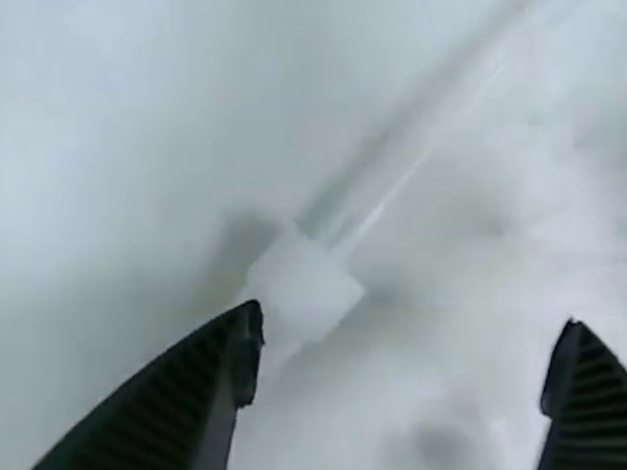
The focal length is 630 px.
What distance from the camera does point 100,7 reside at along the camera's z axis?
0.588ft

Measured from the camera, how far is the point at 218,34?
17.8cm

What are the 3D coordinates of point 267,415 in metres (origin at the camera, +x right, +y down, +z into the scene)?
(-0.011, 0.045, 0.157)

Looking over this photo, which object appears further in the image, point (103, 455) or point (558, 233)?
point (558, 233)

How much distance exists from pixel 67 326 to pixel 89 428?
73mm

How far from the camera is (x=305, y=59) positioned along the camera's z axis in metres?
0.175

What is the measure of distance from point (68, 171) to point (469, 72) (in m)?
0.110

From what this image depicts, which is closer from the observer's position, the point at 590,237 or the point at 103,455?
the point at 103,455

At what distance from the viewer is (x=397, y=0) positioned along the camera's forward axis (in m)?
0.178

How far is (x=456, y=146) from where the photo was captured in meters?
0.169

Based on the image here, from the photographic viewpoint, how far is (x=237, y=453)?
0.155m

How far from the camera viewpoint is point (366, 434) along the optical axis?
0.155 m

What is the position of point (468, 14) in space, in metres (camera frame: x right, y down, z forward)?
(0.042, -0.060, 0.176)

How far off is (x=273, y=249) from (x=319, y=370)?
3.3cm

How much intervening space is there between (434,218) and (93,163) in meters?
0.091

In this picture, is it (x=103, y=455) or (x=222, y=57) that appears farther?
(x=222, y=57)

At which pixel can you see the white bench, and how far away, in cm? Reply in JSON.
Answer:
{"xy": [50, 92], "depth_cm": 17.5}

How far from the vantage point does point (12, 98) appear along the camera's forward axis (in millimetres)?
175
